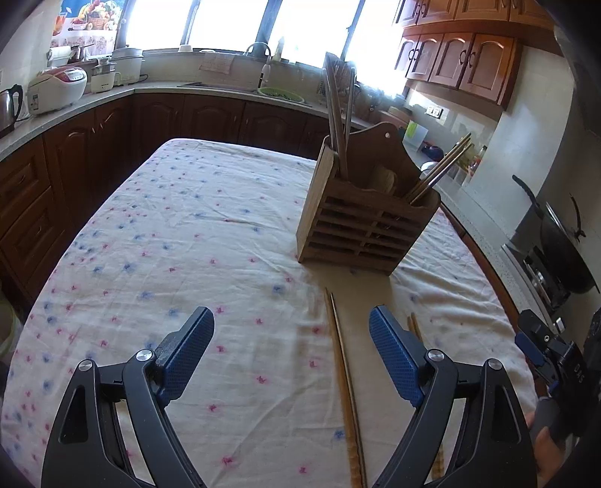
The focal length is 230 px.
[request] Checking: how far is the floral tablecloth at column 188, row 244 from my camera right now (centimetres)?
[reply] 25.5
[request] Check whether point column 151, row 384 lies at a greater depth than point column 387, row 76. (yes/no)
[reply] No
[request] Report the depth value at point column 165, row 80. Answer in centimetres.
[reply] 126.0
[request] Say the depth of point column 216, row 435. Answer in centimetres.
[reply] 12.2
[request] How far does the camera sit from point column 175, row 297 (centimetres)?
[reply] 20.1
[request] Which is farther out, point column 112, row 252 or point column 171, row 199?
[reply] point column 171, row 199
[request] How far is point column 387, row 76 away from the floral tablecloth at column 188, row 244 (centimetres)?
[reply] 204.7
